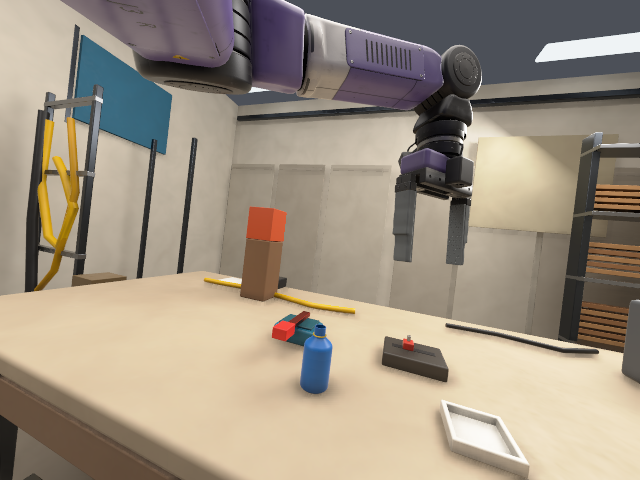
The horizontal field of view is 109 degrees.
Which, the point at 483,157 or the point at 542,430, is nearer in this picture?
the point at 542,430

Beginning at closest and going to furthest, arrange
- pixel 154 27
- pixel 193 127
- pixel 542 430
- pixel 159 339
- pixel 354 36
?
1. pixel 154 27
2. pixel 354 36
3. pixel 542 430
4. pixel 159 339
5. pixel 193 127

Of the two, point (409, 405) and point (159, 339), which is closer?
point (409, 405)

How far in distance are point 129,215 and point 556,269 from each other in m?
4.180

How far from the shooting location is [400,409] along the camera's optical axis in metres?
0.487

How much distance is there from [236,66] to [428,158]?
9.64 inches

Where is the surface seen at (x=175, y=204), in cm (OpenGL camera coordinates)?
(-169.9, 41.7, -270.3)

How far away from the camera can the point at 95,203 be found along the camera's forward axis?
1993mm

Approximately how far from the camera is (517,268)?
7.577ft

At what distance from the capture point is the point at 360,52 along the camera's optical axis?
0.272 m

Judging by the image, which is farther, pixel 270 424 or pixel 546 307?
pixel 546 307

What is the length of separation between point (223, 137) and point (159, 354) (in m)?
3.369

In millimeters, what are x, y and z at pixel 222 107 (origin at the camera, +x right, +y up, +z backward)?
(-1361, 1850, -3210)

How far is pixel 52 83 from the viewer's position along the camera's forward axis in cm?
167.9

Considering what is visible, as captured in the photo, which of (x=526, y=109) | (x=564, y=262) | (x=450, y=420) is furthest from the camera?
(x=526, y=109)

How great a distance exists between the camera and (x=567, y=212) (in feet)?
7.181

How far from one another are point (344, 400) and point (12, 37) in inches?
110.95

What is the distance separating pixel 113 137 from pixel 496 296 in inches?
156.25

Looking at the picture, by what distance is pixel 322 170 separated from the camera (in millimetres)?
2988

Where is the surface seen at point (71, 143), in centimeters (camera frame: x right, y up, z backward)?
(-151.7, 58.9, -140.3)

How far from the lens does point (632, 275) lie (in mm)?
1700

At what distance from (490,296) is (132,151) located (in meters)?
3.851

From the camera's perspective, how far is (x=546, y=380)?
68.1cm
